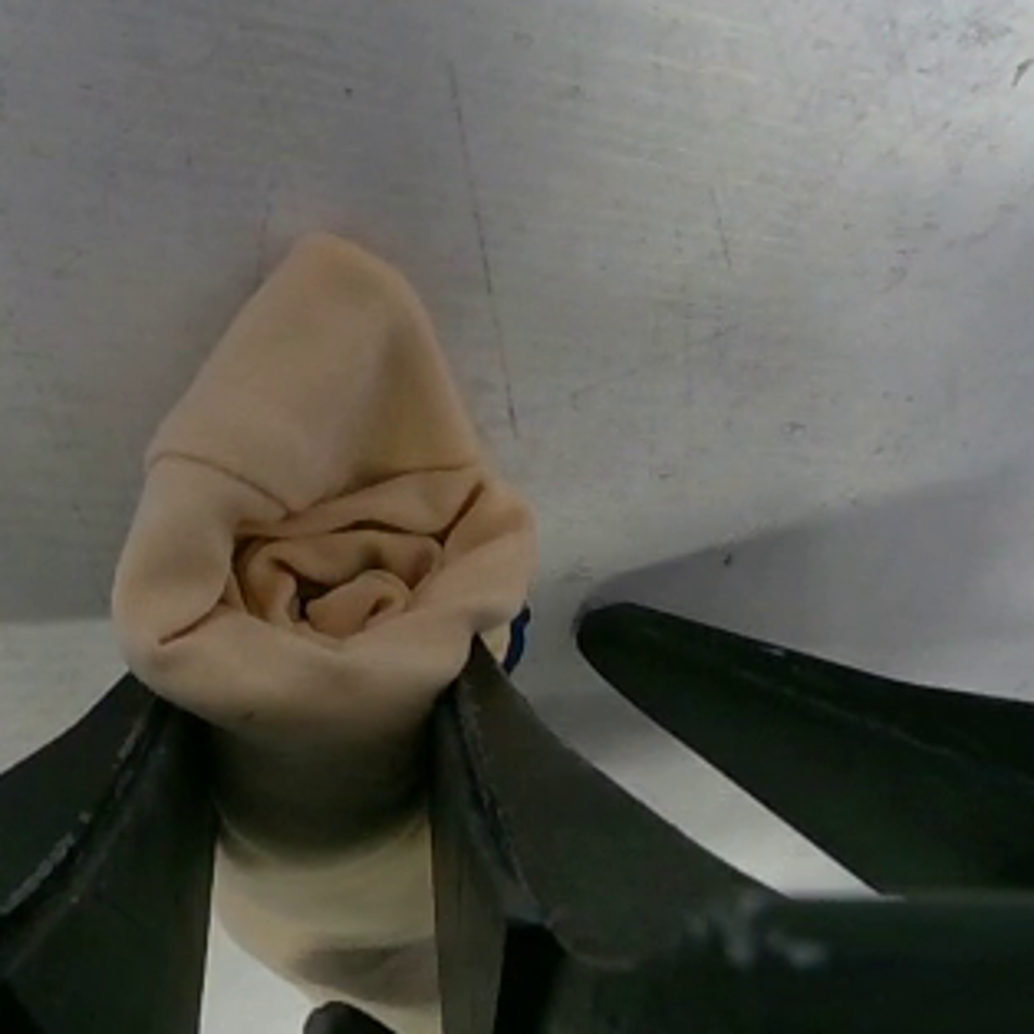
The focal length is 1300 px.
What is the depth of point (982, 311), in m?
0.16
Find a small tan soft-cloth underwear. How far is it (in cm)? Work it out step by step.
Location: (327, 544)
Edge pixels: (117, 587), (466, 657)
Apparent size = √((466 − 117)² + (657 − 587)²) = 356 px
Real size ≈ 3.5 cm
Depth = focal length × real size / apparent size = 1300 × 3.5 / 356 = 12.8 cm
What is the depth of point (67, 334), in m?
0.12
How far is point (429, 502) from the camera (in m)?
0.14
